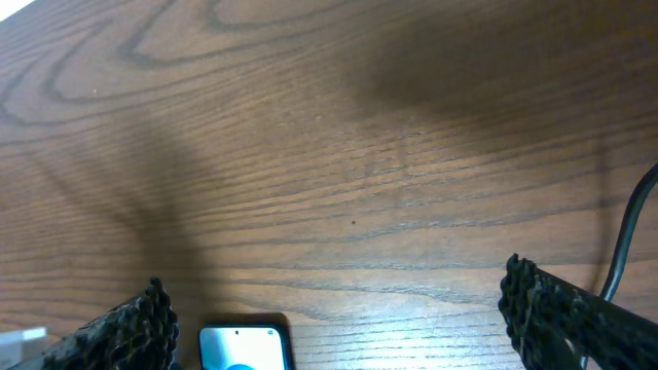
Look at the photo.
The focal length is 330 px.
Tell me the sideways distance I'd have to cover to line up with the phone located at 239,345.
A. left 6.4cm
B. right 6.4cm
A
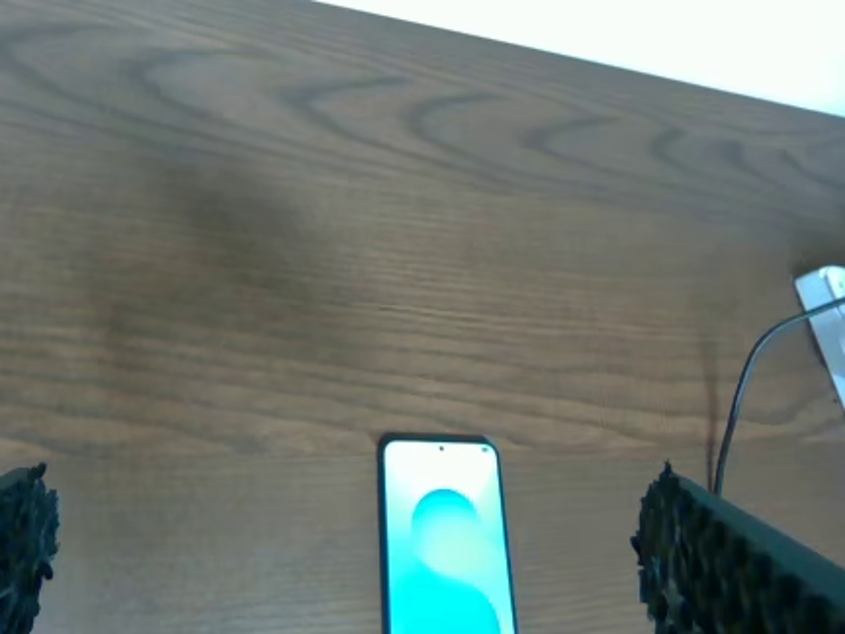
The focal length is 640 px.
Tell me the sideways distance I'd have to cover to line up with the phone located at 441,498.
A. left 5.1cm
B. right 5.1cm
B
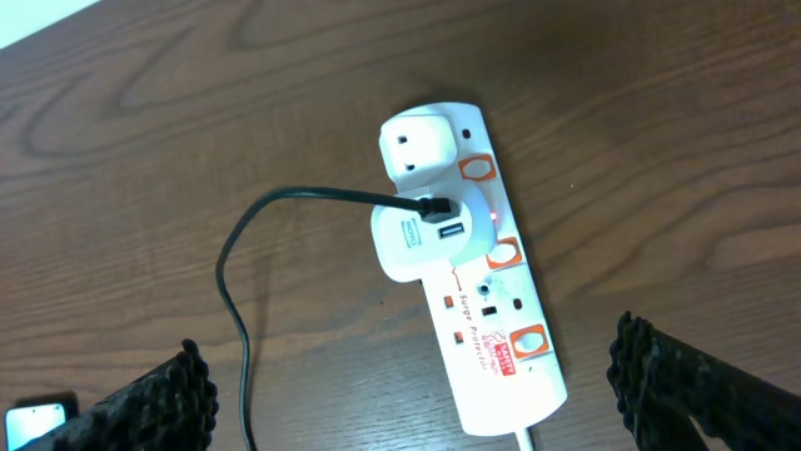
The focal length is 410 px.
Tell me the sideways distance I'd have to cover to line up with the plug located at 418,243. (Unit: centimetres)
Right 1.2cm.
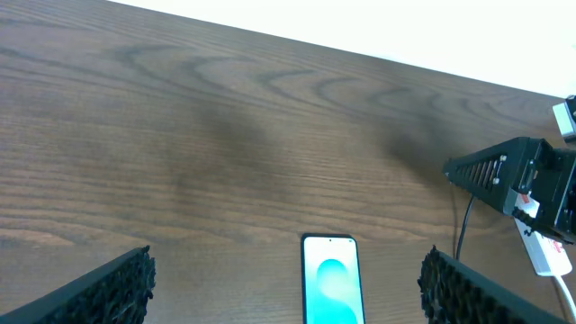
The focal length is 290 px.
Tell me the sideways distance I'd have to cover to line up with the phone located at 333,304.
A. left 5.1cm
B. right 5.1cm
B
